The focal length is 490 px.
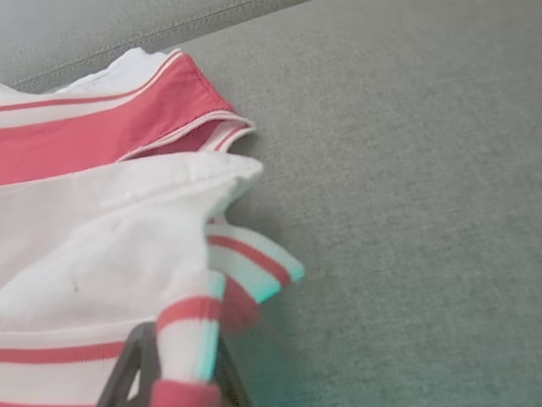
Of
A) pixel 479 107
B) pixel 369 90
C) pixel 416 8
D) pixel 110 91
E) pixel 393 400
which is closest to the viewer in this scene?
pixel 393 400

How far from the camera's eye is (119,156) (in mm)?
226

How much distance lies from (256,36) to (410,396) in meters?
0.267

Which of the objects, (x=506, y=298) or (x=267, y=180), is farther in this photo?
(x=267, y=180)

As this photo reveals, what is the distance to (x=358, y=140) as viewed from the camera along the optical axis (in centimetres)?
21.7

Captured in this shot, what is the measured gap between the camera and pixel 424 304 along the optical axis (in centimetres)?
15.4

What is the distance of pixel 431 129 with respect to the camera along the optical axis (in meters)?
0.215

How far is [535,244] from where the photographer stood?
164mm

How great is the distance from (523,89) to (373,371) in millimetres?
141

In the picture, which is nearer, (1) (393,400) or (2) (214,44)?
(1) (393,400)

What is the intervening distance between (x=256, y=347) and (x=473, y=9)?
0.226 metres

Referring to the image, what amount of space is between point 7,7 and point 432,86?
2.376 feet

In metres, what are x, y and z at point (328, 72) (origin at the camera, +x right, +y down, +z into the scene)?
(0.026, -0.063, 0.268)

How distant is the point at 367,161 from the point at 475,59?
0.082 m

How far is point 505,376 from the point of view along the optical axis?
13.5cm

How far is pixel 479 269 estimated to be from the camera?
160mm

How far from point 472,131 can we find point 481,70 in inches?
1.82

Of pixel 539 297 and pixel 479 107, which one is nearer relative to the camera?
pixel 539 297

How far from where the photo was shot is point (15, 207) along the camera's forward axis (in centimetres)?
17.7

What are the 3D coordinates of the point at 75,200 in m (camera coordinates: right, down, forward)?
(-0.072, -0.002, 0.177)

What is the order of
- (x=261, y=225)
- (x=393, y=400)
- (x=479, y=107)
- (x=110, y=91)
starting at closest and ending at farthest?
(x=393, y=400)
(x=261, y=225)
(x=479, y=107)
(x=110, y=91)

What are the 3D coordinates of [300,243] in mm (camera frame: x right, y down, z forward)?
(10, 14, 179)

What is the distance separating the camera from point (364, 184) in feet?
0.644
